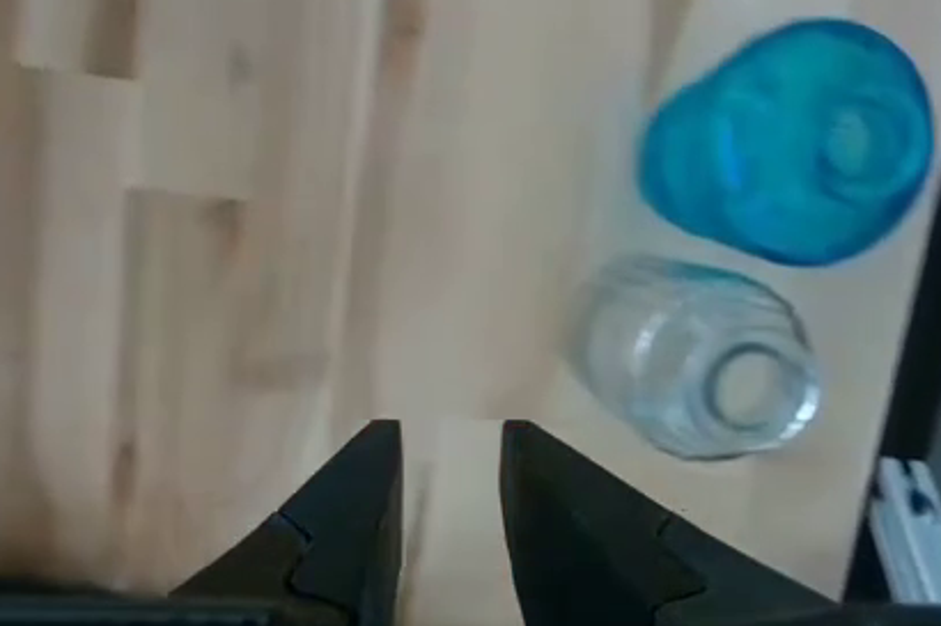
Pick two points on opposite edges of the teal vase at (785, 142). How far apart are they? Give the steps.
True size ≈ 6.7 cm
Endpoints: (727, 58), (861, 250)
Size in pixels = √((861 - 727)² + (250 - 58)²) = 234 px
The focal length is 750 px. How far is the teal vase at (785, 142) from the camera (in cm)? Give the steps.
Depth = focal length × true size / size in pixels = 750 × 6.7 / 234 = 21.5 cm
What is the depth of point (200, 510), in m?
0.307
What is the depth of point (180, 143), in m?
0.282
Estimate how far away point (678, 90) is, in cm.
28.5
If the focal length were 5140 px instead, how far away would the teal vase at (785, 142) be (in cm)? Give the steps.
Depth = focal length × true size / size in pixels = 5140 × 6.7 / 234 = 147.2 cm
